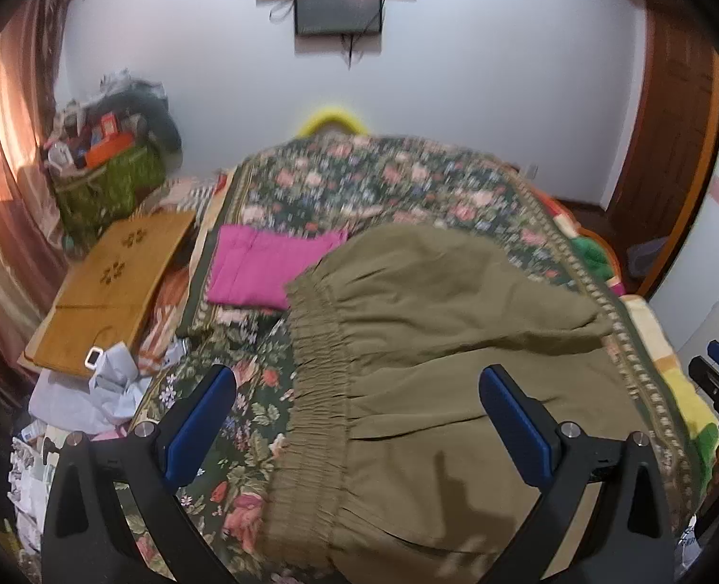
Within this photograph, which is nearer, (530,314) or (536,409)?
(536,409)

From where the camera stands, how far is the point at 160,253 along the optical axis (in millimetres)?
549

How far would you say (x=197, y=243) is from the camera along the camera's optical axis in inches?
21.57

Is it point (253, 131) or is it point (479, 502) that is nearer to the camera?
point (479, 502)

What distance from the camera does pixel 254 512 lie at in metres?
0.159

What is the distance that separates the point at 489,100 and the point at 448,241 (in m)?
1.423

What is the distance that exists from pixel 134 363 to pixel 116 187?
3.656ft

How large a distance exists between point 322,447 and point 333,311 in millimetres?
153

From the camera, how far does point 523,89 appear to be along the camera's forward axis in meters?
1.154

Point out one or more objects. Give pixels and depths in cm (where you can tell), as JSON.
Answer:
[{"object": "gathered elastic waistband", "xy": [313, 383], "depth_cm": 24.8}, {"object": "folded pink garment", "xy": [266, 268], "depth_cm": 46.9}, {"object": "wooden board", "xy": [113, 283], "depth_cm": 47.4}, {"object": "green cluttered bag", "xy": [104, 178]}, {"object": "floral bedspread", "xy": [356, 183], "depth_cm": 66.0}]

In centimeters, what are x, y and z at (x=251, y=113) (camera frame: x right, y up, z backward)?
(-55.1, 90.4, -121.2)

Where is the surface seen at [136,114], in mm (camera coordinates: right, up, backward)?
(-1095, 860, -917)

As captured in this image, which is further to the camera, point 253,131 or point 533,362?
point 253,131

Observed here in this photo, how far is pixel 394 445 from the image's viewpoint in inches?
7.06

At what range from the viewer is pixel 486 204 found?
0.573 metres

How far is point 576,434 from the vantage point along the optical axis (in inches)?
2.35

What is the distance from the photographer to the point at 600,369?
25.7cm

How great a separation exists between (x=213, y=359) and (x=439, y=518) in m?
0.321
